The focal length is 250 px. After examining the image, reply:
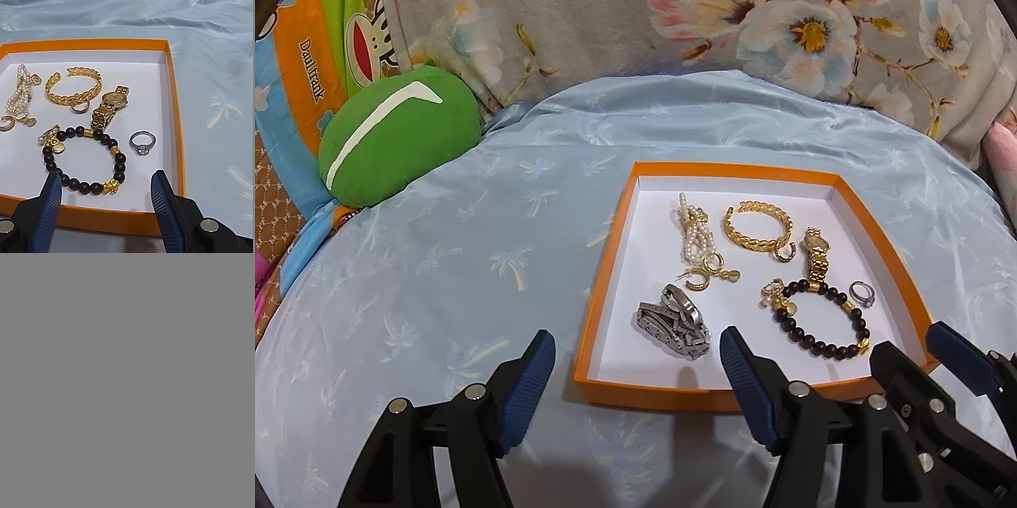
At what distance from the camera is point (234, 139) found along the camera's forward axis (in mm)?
197

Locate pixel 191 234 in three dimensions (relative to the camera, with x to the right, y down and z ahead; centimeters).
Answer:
(2.2, 3.7, 7.7)

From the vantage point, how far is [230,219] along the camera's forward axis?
0.146 metres

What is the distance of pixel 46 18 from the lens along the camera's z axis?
15.41 inches

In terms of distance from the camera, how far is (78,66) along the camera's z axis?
28.2 centimetres

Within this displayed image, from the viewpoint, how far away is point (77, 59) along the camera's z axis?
288 millimetres

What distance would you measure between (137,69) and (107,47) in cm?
4.4

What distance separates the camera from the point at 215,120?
21.6 cm

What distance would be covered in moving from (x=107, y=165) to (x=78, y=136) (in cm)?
3.9

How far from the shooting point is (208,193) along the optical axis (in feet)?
0.533

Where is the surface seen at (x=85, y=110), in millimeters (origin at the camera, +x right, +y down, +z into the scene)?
(-37, -15, 224)

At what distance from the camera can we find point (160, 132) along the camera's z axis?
0.674 ft

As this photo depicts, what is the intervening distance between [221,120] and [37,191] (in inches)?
6.55

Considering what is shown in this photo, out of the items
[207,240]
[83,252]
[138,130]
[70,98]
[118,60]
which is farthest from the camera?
[118,60]

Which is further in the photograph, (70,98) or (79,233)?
(70,98)

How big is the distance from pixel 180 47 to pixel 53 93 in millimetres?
176

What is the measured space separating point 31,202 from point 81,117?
13.7cm

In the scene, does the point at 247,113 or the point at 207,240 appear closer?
the point at 207,240

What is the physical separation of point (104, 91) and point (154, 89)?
50 mm

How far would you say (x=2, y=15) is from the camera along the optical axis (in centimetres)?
41.0

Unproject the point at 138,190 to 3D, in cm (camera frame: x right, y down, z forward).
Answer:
(0.9, 4.4, 16.7)

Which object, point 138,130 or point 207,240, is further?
point 138,130

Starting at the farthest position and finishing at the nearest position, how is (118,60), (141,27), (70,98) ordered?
(141,27)
(118,60)
(70,98)
